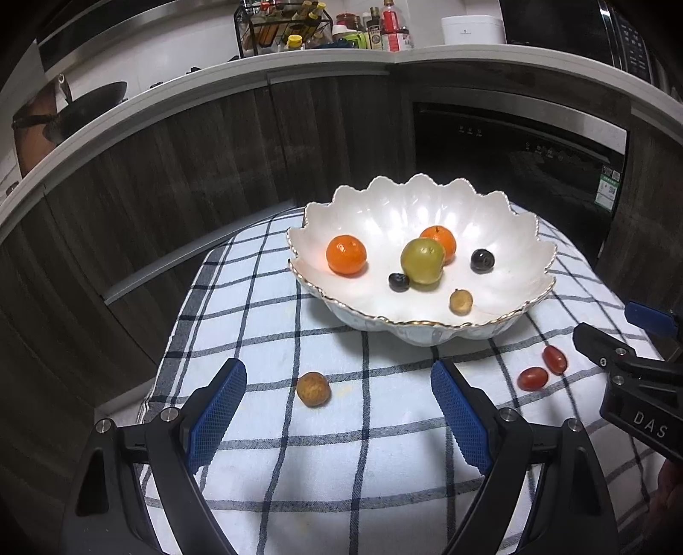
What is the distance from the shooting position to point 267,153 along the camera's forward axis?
546 millimetres

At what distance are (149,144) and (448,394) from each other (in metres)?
0.64

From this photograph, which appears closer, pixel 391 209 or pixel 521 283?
pixel 521 283

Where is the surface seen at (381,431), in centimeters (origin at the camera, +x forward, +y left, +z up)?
(17.0, -3.3, -10.2)

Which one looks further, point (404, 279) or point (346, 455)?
point (404, 279)

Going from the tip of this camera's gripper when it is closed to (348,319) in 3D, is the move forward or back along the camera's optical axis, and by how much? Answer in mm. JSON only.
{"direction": "forward", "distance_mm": 63}

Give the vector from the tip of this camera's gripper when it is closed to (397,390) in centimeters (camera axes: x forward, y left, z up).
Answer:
(6.4, -4.8, -4.4)

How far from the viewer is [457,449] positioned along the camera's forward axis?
0.15m

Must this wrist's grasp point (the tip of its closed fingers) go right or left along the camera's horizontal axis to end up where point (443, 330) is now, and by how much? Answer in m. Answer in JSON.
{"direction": "right", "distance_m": 0.068}

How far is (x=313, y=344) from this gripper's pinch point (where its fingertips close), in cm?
11.3

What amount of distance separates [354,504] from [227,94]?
682mm

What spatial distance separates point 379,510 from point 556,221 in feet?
2.05

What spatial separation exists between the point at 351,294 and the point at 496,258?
18.5cm

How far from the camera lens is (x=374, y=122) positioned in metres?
0.63

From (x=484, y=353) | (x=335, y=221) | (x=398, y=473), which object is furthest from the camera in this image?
(x=335, y=221)

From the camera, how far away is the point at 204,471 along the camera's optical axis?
0.15m

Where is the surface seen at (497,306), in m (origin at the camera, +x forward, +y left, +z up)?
(0.221, -0.157, -0.015)

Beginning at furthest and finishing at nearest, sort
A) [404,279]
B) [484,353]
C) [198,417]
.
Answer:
[404,279], [484,353], [198,417]

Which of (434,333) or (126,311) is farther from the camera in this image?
(126,311)

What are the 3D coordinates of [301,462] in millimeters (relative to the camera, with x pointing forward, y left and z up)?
(158, 25, -123)

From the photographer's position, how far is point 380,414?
18.1cm

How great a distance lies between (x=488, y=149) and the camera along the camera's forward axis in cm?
48.7

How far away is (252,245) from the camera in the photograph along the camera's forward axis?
0.39m

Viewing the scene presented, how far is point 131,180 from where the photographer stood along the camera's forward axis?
403 millimetres

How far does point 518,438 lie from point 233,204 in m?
0.65

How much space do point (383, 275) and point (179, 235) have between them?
510mm

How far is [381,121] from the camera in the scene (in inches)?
25.06
